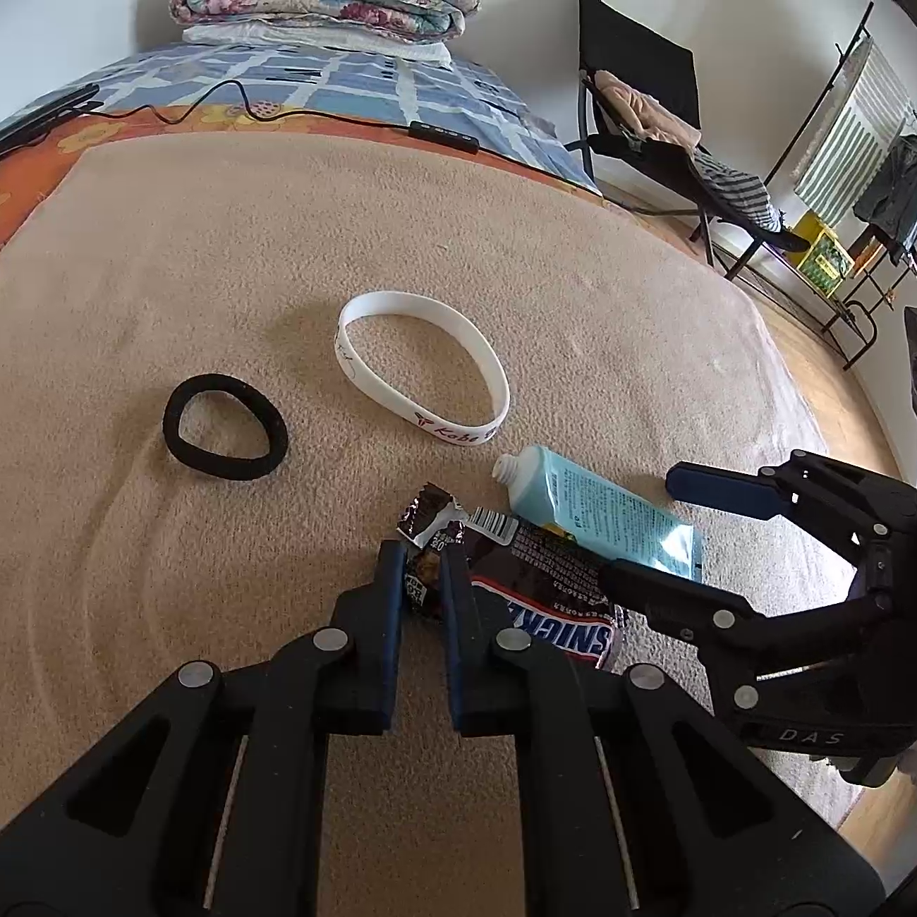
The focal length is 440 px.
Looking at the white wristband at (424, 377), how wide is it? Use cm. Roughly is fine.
7
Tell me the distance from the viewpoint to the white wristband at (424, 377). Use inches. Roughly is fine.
6
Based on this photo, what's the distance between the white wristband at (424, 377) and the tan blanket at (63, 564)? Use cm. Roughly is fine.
14
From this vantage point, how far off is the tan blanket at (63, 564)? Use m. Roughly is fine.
0.09
